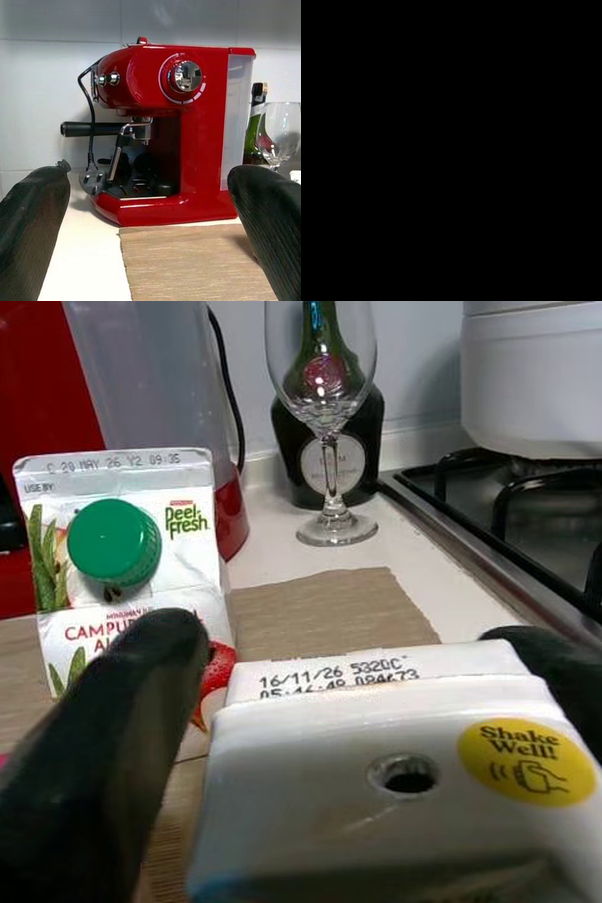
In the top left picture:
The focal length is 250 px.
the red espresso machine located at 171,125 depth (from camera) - 39 cm
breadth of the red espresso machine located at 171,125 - 29 cm
